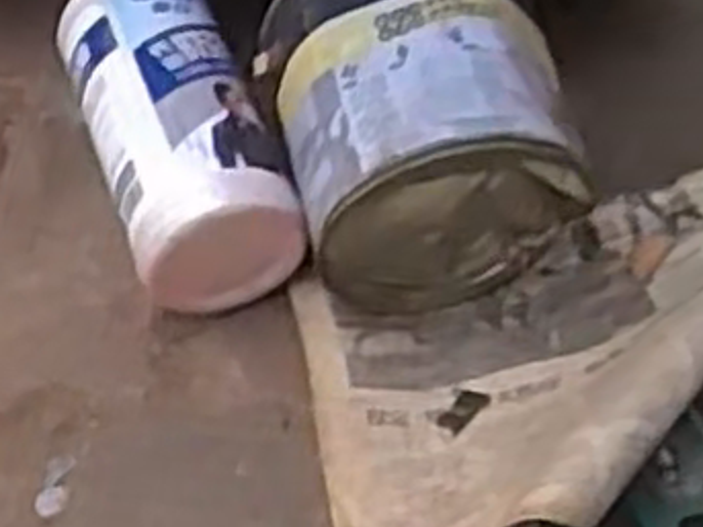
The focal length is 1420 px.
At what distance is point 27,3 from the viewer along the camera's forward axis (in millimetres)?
957

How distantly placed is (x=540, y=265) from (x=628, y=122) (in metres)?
0.168

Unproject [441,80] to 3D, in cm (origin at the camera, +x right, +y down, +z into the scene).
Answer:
(4.6, -9.3, 72.0)

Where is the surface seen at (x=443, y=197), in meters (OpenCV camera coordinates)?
(0.049, -0.035, 0.762)

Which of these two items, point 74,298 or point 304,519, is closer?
point 304,519

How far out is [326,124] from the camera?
0.730 meters

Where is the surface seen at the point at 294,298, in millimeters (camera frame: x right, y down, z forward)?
(-32, 20, 799)

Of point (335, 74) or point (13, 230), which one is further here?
point (13, 230)

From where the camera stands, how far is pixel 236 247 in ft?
2.512

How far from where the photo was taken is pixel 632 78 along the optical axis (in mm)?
961

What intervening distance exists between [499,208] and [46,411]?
0.272m

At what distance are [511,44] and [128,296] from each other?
0.854 ft

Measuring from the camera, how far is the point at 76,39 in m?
0.839

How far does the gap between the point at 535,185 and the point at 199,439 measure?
22.8 centimetres

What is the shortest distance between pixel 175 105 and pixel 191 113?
0.011 m

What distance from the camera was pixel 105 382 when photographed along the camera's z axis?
775mm

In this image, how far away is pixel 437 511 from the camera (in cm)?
68.2

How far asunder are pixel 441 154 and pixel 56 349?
248 mm

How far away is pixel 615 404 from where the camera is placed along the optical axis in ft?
2.212

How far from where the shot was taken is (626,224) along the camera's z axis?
83.0cm
